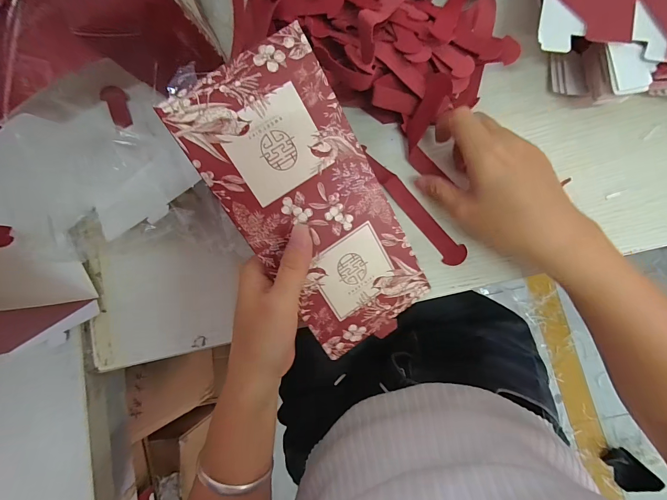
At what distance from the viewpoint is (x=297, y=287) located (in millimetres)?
209

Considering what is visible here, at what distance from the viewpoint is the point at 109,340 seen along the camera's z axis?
297 mm

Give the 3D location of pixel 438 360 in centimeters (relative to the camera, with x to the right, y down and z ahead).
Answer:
(12.8, 13.5, 40.1)

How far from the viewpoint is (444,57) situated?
0.25 metres

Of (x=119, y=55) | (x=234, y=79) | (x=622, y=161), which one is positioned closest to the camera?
(x=234, y=79)

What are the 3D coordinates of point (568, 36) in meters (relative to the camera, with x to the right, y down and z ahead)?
(0.174, -0.158, 0.243)

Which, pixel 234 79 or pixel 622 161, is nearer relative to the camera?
pixel 234 79

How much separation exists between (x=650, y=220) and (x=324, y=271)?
26.9cm

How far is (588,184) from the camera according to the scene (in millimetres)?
275

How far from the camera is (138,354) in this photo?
29.3cm

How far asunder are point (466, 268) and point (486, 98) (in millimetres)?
152

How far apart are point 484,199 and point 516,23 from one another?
19.3 cm

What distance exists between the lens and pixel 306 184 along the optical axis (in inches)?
8.63

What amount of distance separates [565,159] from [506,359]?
0.24m

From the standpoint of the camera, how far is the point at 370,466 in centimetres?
27.2

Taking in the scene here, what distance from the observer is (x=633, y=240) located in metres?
0.26

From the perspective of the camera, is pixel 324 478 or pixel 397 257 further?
pixel 324 478

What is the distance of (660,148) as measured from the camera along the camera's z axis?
0.27 m

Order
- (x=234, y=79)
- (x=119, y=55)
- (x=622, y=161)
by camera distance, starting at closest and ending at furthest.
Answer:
1. (x=234, y=79)
2. (x=119, y=55)
3. (x=622, y=161)

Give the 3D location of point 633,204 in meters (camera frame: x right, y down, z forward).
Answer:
(0.246, -0.037, 0.269)

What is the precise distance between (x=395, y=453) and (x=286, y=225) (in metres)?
0.21

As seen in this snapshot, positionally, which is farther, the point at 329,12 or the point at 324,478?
the point at 324,478

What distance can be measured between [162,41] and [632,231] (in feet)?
1.30
